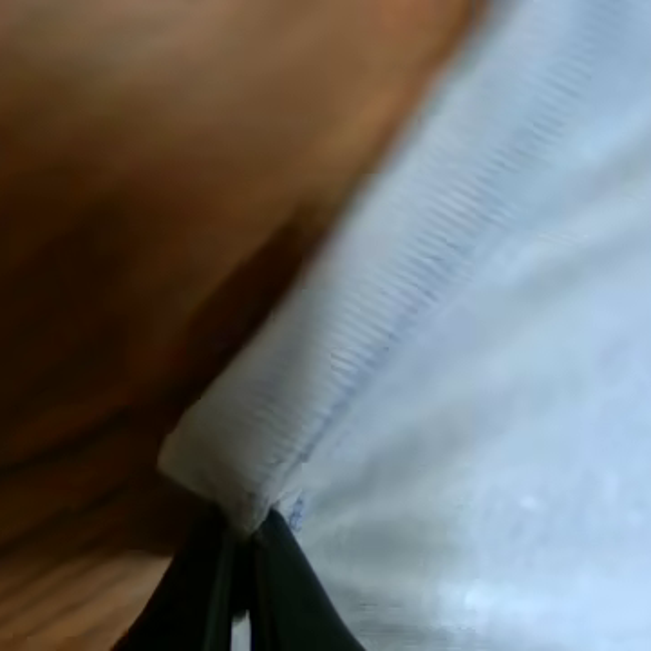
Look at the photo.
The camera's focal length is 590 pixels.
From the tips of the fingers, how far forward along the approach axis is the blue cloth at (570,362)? Around 16 mm forward.
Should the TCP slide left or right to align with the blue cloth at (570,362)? Going by the photo, right.
